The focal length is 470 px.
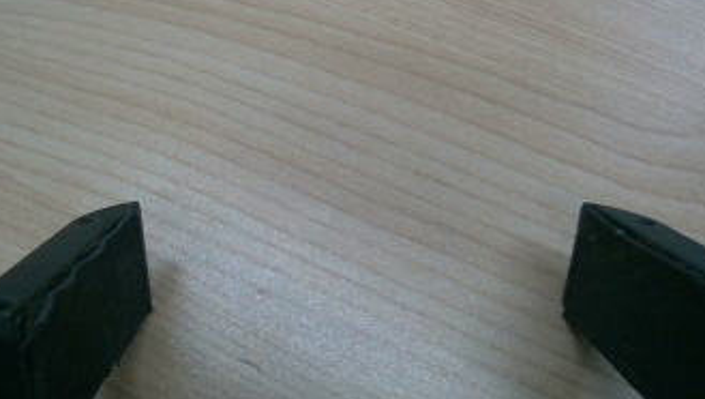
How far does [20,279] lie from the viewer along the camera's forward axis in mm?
54

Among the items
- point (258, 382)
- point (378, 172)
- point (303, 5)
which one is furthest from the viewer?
point (303, 5)

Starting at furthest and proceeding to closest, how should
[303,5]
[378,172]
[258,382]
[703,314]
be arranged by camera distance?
[303,5]
[378,172]
[258,382]
[703,314]

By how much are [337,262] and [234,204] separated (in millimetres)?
27

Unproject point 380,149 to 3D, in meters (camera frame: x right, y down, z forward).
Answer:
(0.007, -0.012, 0.116)

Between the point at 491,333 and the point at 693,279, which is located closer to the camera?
the point at 693,279

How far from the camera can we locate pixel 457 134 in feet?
0.391

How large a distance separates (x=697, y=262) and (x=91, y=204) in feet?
0.375

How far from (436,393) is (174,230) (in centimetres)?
6.5

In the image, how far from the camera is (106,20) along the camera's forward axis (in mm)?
130

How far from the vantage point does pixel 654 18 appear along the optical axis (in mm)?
142

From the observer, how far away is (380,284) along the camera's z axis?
101 mm

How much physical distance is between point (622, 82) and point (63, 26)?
0.517 feet

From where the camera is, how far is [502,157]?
0.117m

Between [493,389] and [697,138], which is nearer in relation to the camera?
[493,389]

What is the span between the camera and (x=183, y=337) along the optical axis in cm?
9.3

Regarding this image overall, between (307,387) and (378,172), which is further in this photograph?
(378,172)

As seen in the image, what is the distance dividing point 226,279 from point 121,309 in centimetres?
3.0

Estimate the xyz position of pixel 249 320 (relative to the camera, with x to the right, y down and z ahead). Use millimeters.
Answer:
(-21, 25, 95)

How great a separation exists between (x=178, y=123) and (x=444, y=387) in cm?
8.7

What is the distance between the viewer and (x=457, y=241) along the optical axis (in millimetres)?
106

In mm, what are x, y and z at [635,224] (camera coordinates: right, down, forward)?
(45, 4, 78)

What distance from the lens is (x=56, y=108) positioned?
0.115 meters
